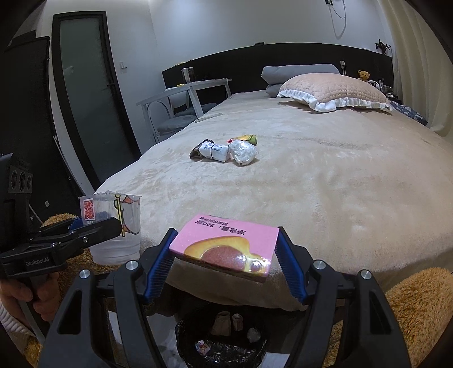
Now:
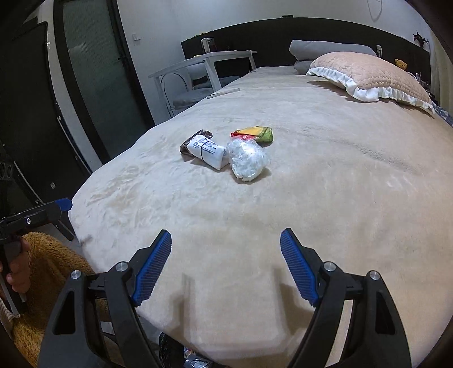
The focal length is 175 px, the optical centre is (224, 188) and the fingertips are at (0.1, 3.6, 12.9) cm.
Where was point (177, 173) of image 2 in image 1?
[193, 168]
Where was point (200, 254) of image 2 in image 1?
[226, 201]
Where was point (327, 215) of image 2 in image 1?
[297, 173]
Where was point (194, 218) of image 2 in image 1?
[216, 186]
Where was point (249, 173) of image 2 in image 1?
[246, 158]
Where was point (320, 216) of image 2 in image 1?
[293, 174]
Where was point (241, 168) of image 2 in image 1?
[241, 156]
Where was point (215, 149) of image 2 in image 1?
[222, 147]
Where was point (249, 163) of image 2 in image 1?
[246, 152]
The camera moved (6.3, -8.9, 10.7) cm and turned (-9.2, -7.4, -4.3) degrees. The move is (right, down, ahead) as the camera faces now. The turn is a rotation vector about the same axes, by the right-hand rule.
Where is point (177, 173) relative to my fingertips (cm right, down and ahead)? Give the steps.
Match in image 1: (193, 168)
Lens distortion: small
Without the rotation = (193, 168) rotated by (9.2, 7.4, 4.3) degrees = (218, 138)
Shift in x = 218 - 177 = 41 px
Pixels from centre = 218 - 224 = -6 px
Depth = (focal length · move right - pixels from centre · move ahead) / shift = (175 · 6.3 - (-6) · 10.7) / 41 = (1102.5 - (-64.2)) / 41 = 1166.7 / 41 = 28.5 cm
Right of the camera = (x - centre x) · depth / focal length = (177 - 224) · 28.5 / 175 = -7.7 cm
Down from the camera = (y - centre y) · depth / focal length = (173 - 188) · 28.5 / 175 = -2.4 cm
Offset = (right, down, depth) - fingertips = (-7.7, -2.4, 28.5) - (0.1, 3.6, 12.9) = (-7.8, -6.0, 15.6) cm
Would closing now pinch that exact spot? no
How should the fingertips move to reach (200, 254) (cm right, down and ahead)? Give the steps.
Match in image 1: (226, 201)
Lens distortion: small
Without the rotation = (226, 201) rotated by (9.2, 7.4, 4.3) degrees = (249, 174)
Shift in y = 174 - 254 = -80 px
Pixels from centre = 174 - 188 = -14 px
Depth = (focal length · move down - pixels from centre · move ahead) / shift = (175 · (-8.9) - (-14) · 10.7) / (-80) = (-1557.5 - (-149.8)) / (-80) = -1407.7 / (-80) = 17.6 cm
Right of the camera ≈ -2.5 cm
Down from the camera ≈ 7.1 cm
Offset = (right, down, depth) - fingertips = (-2.5, 7.1, 17.6) - (0.1, 3.6, 12.9) = (-2.6, 3.5, 4.7) cm
Would closing now pinch that exact spot? no
